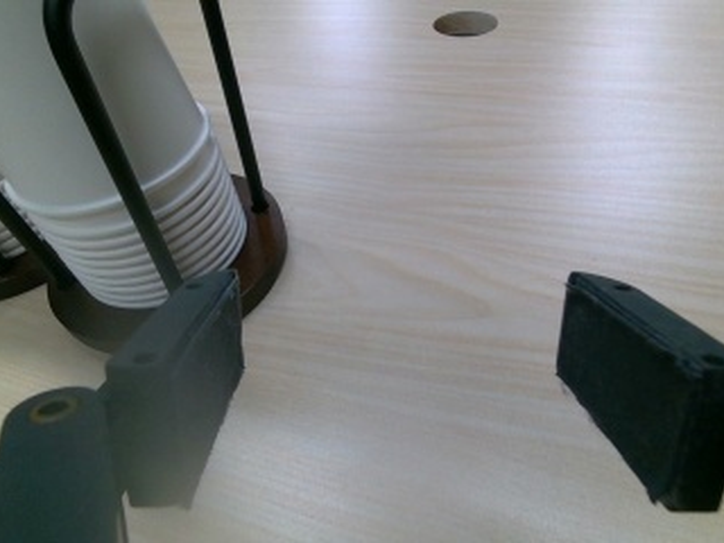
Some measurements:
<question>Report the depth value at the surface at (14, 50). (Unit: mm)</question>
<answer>129 mm</answer>
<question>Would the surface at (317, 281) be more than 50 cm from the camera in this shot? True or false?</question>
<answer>False</answer>
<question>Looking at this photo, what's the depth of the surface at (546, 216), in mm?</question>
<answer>228 mm</answer>
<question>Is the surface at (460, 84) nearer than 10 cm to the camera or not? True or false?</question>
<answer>False</answer>
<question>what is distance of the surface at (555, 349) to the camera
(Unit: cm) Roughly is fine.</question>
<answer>18 cm</answer>
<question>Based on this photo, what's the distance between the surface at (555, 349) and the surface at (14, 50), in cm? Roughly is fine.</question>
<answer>19 cm</answer>
